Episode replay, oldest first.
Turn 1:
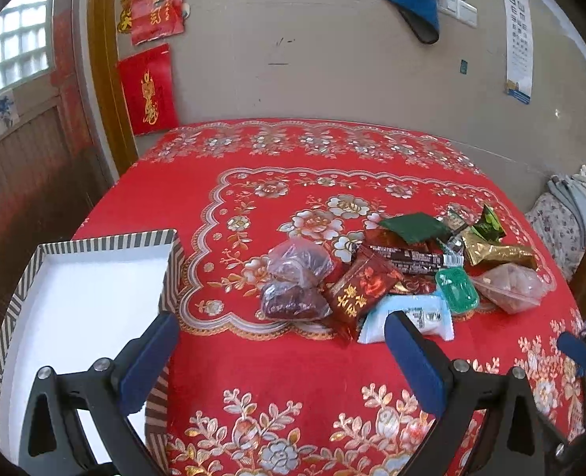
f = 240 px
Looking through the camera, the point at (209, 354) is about 7 in away.
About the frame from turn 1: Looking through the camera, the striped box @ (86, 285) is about 8 in away.
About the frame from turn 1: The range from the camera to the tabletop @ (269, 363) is 7 in.
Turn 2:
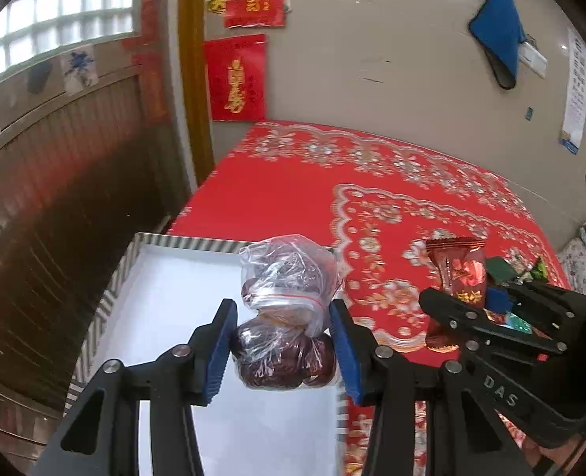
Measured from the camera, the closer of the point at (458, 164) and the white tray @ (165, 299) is the white tray @ (165, 299).
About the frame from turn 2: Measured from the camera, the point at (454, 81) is 18 in away.
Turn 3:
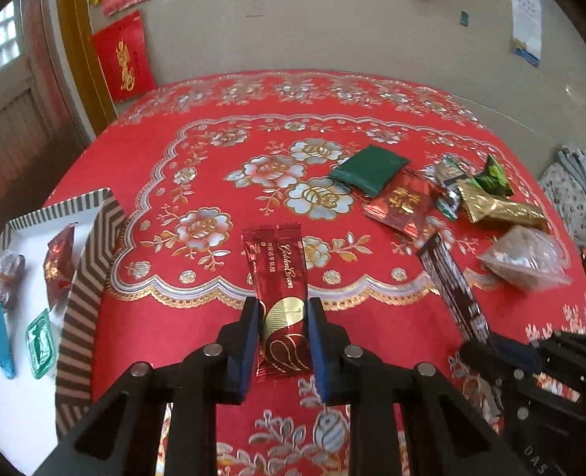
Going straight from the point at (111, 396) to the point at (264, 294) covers 3 in.
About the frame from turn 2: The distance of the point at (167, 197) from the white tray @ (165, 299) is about 19 in.
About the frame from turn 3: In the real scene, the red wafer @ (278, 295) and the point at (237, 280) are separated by 2 in, point to point.
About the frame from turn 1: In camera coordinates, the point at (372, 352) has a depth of 7 in.
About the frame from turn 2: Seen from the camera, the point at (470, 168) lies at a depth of 22 in.
